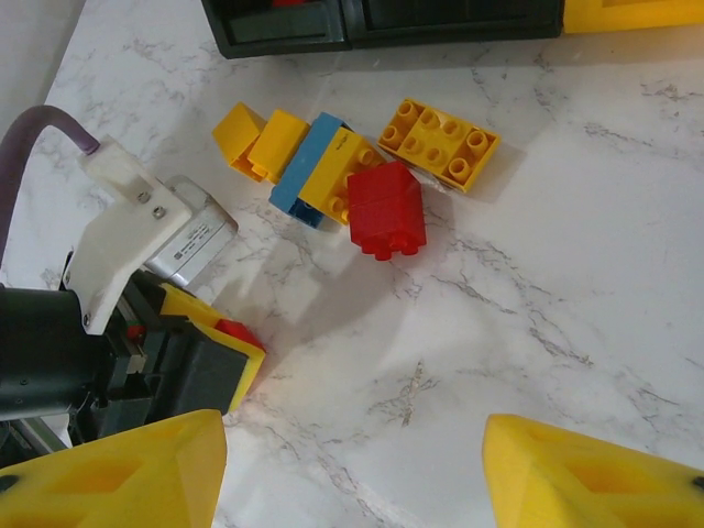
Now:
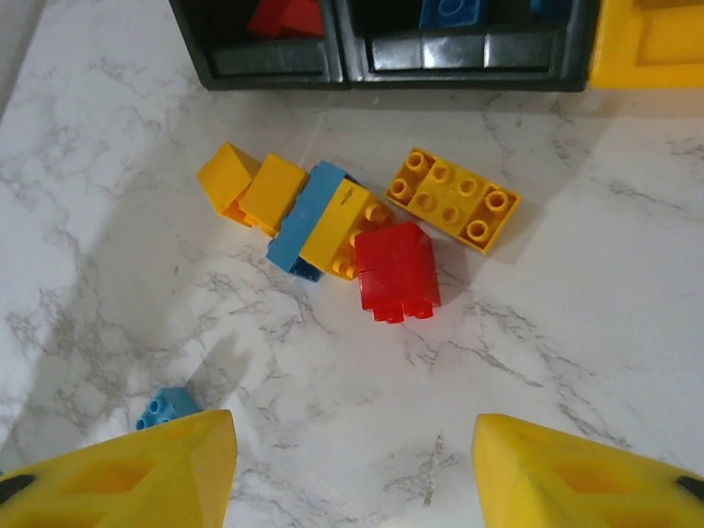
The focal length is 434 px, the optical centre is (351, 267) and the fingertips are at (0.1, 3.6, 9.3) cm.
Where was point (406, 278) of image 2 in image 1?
[391, 212]
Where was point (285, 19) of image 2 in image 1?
out of view
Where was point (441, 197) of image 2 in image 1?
[427, 140]
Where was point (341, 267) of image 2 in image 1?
[335, 207]
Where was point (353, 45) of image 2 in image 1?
[352, 6]
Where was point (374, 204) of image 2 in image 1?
[366, 148]
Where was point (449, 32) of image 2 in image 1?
out of view
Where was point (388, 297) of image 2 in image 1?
[375, 230]
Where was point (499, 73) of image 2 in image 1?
[481, 23]
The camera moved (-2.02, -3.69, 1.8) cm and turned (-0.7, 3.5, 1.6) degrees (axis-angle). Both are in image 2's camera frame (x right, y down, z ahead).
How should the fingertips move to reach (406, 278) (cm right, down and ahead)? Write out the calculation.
Same point in image 1: (391, 212)
Lens distortion: small
Corrected for the turn = (391, 212) rotated by (0.7, -3.5, -1.6) degrees = (363, 206)
Parallax in y = 206 - 278 = -72 px
Pixels from centre = 206 - 267 = -61 px
Depth = (focal length * move down - pixels from centre * move ahead) / parallax = (434 * (-3.69) - (-61) * 1.8) / (-72) = (-1601.46 - (-109.8)) / (-72) = -1491.66 / (-72) = 20.7 cm
Right of the camera = (x - centre x) * depth / focal length = (406 - 351) * 20.7 / 434 = 2.6 cm
Down from the camera = (y - centre y) * depth / focal length = (278 - 267) * 20.7 / 434 = 0.5 cm
Offset = (right, down, depth) - fingertips = (2.6, 0.5, 20.7) - (0.1, 3.6, 9.3) = (2.5, -3.1, 11.4) cm
Between the fingers? no
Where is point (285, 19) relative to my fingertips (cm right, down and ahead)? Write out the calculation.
Same point in image 1: out of view, so can't triangulate
Depth ~ 27.3 cm
Right of the camera ~ -4.2 cm
Down from the camera ~ -15.8 cm
Offset = (right, down, depth) - fingertips = (-4.2, -15.8, 27.3) - (0.1, 3.6, 9.3) = (-4.3, -19.4, 18.0) cm
Between the fingers? no
